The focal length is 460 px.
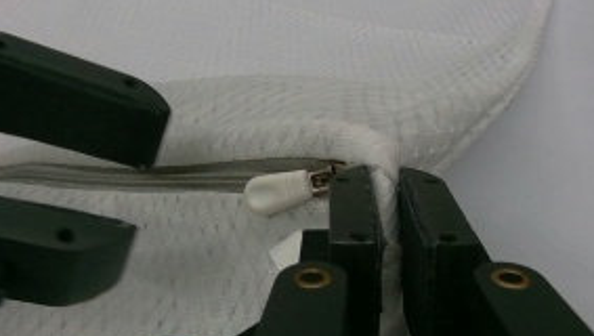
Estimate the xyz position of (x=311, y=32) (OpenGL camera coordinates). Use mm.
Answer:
(11, 89, -303)

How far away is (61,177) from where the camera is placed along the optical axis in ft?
0.647

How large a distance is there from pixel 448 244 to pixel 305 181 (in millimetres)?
53

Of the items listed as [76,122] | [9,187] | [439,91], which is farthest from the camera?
[439,91]

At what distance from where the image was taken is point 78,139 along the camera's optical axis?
138mm

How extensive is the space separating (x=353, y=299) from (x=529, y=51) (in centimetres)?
25.4

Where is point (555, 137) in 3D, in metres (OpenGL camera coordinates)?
(0.133, 0.016, -0.222)

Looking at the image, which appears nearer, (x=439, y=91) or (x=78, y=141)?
(x=78, y=141)

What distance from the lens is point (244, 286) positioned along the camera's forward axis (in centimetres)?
14.1

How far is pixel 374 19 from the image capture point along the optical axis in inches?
12.20

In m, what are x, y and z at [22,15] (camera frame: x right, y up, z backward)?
(-0.188, 0.105, -0.336)

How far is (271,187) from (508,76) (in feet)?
0.615

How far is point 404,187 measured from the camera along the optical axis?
0.094 metres

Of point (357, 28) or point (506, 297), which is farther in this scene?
point (357, 28)

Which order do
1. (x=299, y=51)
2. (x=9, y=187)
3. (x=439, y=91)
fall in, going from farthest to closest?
1. (x=299, y=51)
2. (x=439, y=91)
3. (x=9, y=187)

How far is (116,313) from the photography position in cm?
15.6

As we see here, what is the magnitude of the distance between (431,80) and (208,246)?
167 mm

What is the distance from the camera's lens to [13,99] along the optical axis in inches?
5.05

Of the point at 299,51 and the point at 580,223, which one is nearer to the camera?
the point at 580,223

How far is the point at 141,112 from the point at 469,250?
91 millimetres

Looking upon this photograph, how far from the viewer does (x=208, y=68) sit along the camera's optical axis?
0.280m

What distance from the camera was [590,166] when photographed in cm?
20.6
